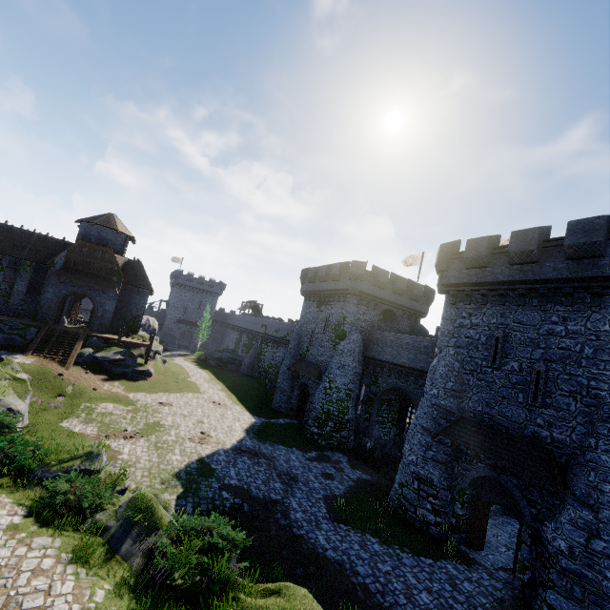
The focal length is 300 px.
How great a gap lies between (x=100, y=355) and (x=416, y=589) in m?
29.5

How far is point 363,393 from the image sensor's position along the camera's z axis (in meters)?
28.2

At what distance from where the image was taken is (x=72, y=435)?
16906mm

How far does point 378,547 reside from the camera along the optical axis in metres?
14.4

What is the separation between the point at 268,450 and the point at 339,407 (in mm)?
7561

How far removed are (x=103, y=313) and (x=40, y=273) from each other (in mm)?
7868

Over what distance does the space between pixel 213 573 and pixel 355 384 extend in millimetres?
21743

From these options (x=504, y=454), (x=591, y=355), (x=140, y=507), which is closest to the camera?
(x=140, y=507)

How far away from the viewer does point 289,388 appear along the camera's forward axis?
3466 centimetres

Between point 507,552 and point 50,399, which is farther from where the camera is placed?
point 50,399

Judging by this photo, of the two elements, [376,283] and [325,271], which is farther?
[325,271]

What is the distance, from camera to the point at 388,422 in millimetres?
28594

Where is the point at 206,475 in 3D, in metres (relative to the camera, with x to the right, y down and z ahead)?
(-5.39, 9.29, 16.66)

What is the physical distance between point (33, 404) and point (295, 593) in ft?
71.9

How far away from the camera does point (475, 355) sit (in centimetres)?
1772

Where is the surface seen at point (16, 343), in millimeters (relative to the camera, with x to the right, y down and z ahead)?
(-24475, 3277, 25891)

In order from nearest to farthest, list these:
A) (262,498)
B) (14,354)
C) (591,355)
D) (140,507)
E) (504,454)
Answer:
(140,507), (591,355), (504,454), (262,498), (14,354)

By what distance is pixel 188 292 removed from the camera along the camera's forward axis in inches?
2766

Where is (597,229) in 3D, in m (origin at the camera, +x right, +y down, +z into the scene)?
(12.86, -3.33, 13.42)

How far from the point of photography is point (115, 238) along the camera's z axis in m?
36.4

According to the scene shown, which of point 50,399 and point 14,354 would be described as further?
point 14,354

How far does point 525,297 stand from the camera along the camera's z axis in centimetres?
1608

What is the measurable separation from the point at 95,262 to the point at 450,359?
1378 inches
